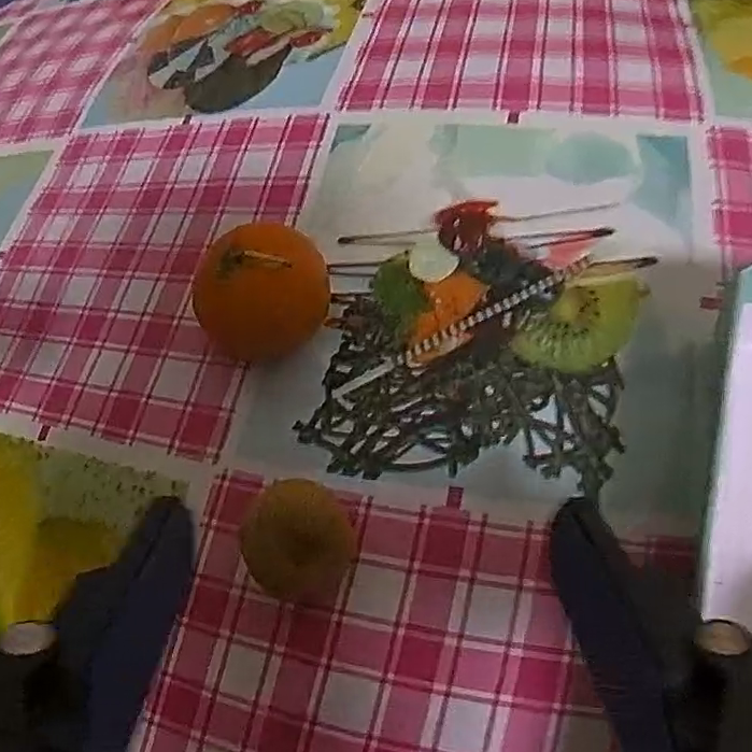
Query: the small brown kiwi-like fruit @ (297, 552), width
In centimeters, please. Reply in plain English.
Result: The real width of the small brown kiwi-like fruit @ (297, 552) is roughly 2.5 cm.
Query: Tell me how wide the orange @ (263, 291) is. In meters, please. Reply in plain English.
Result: The orange @ (263, 291) has a width of 0.036 m.
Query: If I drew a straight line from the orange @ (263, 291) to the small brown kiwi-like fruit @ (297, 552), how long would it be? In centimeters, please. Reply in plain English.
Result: Straight-line distance, the orange @ (263, 291) to the small brown kiwi-like fruit @ (297, 552): 6.3 cm.
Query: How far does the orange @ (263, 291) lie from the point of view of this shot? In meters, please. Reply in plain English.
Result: The distance between the lens and the orange @ (263, 291) is 0.159 m.
